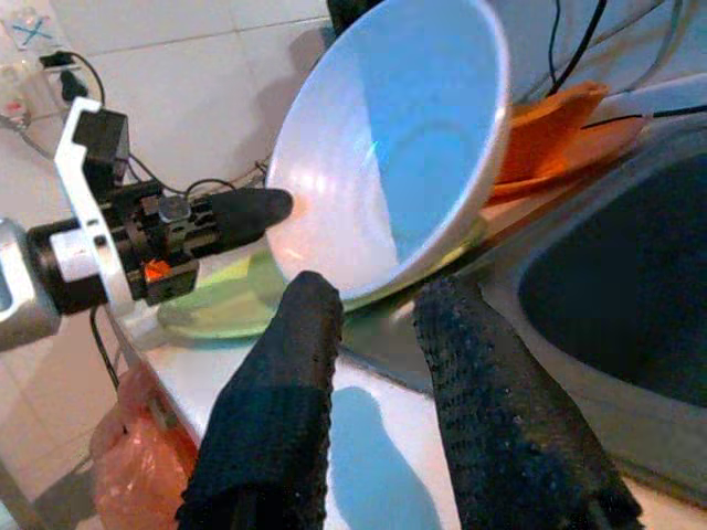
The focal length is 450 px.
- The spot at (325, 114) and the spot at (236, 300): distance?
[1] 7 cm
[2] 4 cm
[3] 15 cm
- 3
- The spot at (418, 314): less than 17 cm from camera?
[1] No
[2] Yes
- 2
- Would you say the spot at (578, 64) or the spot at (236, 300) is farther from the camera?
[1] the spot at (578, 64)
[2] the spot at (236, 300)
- 1
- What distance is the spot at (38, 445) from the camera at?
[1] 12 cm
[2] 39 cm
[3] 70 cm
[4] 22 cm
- 3
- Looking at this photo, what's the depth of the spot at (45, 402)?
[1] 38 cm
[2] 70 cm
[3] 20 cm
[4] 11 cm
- 2
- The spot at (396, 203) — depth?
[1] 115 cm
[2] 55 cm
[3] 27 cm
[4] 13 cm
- 3
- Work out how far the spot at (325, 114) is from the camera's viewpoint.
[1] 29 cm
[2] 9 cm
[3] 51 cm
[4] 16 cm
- 1
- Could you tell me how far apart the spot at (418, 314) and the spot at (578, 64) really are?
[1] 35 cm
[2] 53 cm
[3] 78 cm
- 2
